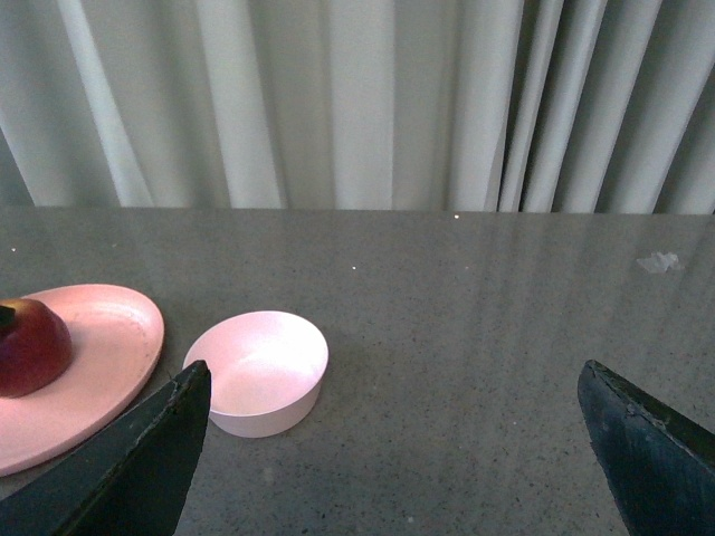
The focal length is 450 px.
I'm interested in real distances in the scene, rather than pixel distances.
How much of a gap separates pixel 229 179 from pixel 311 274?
0.844 feet

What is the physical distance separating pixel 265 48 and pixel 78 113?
12.81 inches

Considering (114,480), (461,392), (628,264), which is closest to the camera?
(114,480)

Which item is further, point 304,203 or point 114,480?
point 304,203

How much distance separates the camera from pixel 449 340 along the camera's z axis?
46.6 cm

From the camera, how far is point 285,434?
366mm

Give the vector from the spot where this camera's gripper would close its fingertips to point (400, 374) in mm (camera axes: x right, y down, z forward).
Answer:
(33, 74, 323)

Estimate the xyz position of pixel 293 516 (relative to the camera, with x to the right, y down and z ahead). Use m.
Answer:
(-0.045, 0.170, 0.308)

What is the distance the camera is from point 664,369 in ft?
1.403

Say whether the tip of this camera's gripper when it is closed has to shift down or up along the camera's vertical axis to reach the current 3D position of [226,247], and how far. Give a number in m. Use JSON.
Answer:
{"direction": "up", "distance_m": 0.060}

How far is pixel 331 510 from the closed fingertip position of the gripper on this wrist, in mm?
258

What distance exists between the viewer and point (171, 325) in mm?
488

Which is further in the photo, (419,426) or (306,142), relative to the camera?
(306,142)

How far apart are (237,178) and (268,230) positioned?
0.108 meters

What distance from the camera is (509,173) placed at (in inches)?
26.68

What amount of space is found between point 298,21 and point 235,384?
48.6 centimetres

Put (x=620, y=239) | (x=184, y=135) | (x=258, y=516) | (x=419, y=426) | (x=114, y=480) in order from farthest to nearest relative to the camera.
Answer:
(x=184, y=135), (x=620, y=239), (x=419, y=426), (x=258, y=516), (x=114, y=480)

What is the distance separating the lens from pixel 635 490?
83 mm

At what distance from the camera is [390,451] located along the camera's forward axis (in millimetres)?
353

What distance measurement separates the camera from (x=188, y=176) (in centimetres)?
74.2

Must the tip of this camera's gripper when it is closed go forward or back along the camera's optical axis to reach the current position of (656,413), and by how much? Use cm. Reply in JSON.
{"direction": "back", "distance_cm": 2.1}

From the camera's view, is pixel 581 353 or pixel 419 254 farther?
pixel 419 254

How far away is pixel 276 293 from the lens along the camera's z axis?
1.769ft

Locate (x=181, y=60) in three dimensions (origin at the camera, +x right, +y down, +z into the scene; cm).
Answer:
(-25.8, -31.1, 64.6)

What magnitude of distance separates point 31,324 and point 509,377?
43.6 centimetres

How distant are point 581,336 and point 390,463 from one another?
0.851ft

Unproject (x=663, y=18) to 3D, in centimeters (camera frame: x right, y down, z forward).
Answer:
(38.9, -32.6, 56.3)
